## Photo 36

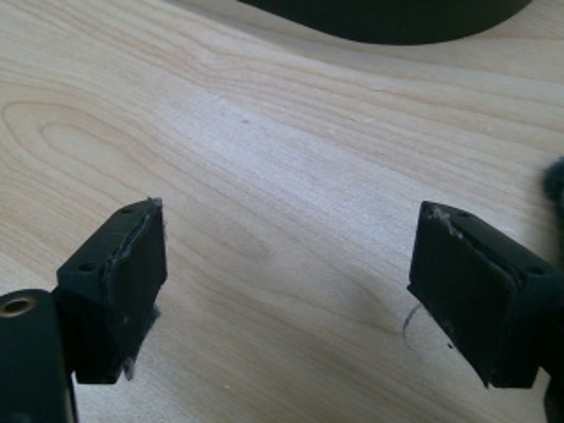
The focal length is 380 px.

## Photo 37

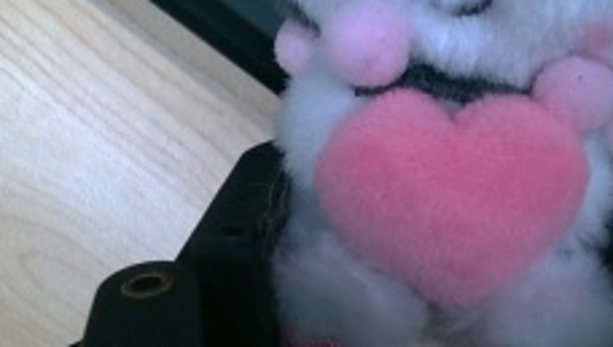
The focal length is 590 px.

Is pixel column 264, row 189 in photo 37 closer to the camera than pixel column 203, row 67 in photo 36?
yes
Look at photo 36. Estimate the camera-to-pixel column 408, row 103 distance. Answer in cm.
14.8
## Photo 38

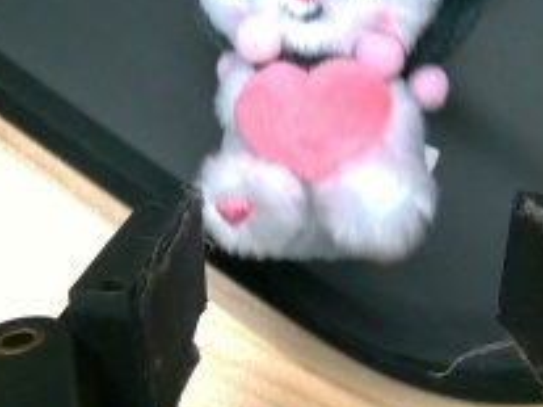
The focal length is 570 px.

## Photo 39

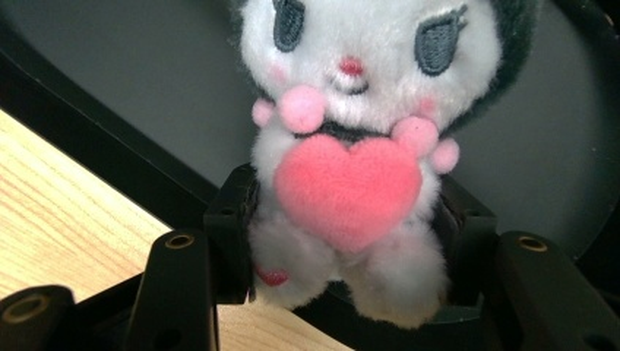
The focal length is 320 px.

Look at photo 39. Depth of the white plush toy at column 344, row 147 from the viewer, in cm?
6.5
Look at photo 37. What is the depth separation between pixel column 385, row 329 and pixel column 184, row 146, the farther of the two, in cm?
12.2
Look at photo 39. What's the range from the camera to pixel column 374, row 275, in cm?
6.4
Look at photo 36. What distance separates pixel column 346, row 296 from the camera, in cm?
12.1
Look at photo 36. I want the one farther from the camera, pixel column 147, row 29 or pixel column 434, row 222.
pixel column 147, row 29
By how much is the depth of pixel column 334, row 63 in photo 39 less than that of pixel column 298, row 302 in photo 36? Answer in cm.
5.8
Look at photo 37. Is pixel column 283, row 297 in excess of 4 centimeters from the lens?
yes
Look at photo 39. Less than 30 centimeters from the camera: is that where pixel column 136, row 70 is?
yes
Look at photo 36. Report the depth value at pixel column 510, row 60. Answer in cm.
15.5
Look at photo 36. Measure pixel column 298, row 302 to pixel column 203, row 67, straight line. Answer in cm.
10.1
